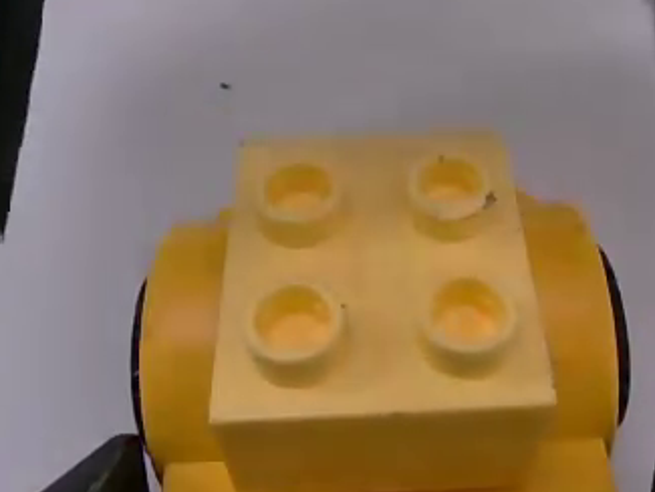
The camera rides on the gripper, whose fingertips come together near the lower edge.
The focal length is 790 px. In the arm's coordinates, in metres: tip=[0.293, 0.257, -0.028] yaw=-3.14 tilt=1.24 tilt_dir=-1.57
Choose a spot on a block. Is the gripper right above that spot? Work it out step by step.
Block: at (381, 359)
Spot straight below the gripper: (405, 478)
Gap right in the image ~ -0.002 m
Gap up in the image ~ -0.001 m
Image right, in the arm's axes = (cos(yaw), sin(yaw)) = (cos(-3.14), sin(-3.14)) = (-1.000, -0.002)
Image up, in the arm's axes = (-sin(yaw), cos(yaw)) = (0.002, -1.000)
Move = gap right * image right + gap up * image up = -0.002 * (-1.000, -0.002) + (-0.001) * (0.002, -1.000) = (0.002, 0.001) m
Target = tip + move = (0.293, 0.257) + (0.002, 0.001) = (0.295, 0.258) m
Distance to move = sqrt(0.002**2 + 0.001**2) = 0.002 m
Lined up (within 0.02 m)? 0.002 < 0.02, so yes
